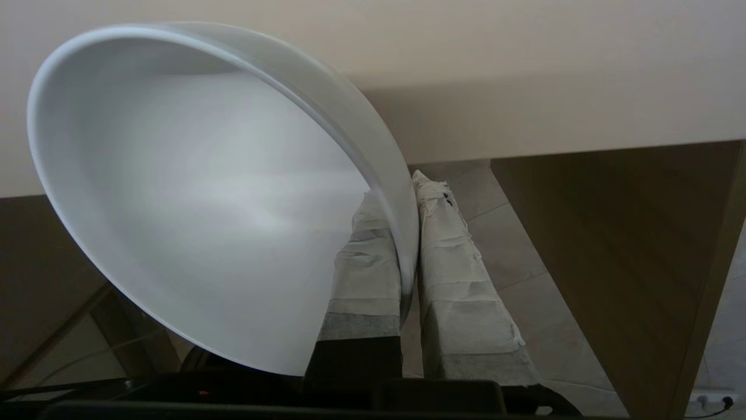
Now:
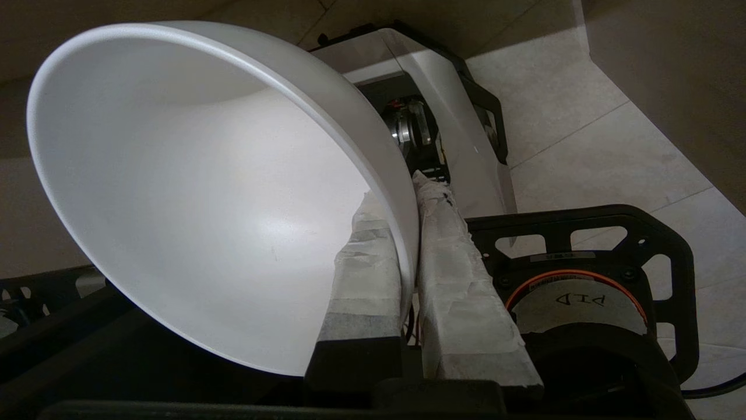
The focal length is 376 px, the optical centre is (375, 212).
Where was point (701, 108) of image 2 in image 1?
[577, 281]
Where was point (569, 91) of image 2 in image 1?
[472, 188]
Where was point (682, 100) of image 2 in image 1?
[564, 265]
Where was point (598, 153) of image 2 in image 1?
[487, 234]
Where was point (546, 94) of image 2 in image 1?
[455, 188]
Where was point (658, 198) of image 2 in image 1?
[524, 270]
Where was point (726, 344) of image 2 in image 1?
[557, 376]
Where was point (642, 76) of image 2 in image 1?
[536, 224]
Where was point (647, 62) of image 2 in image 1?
[541, 220]
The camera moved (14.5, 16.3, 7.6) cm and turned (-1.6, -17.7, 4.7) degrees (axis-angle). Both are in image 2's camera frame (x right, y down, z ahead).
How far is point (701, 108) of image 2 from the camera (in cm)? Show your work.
Same point in image 1: (577, 281)
Lens distortion: small
With the camera's turn undone = (577, 281) rotated by (1.6, 17.7, -4.7) degrees = (768, 260)
Parallax in y = 260 − 108 = 152 px
Pixels from centre = 260 − 212 = 48 px
Depth = (focal length × move down − pixels from centre × move ahead) ÷ parallax = (376 × 16.3 − 48 × 7.6) ÷ 152 = (6128.8 − 364.8) ÷ 152 = 5764 ÷ 152 = 37.9 cm
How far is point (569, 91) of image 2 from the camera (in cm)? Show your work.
Same point in image 1: (472, 188)
Lens distortion: small
With the camera's turn undone = (472, 188) rotated by (1.6, 17.7, -4.7) degrees = (609, 159)
Parallax in y = 159 − 91 = 68 px
Pixels from centre = 159 − 212 = -53 px
Depth = (focal length × move down − pixels from centre × move ahead) ÷ parallax = (376 × 16.3 − (-53) × 7.6) ÷ 68 = (6128.8 − (-402.8)) ÷ 68 = 6531.6 ÷ 68 = 96.1 cm
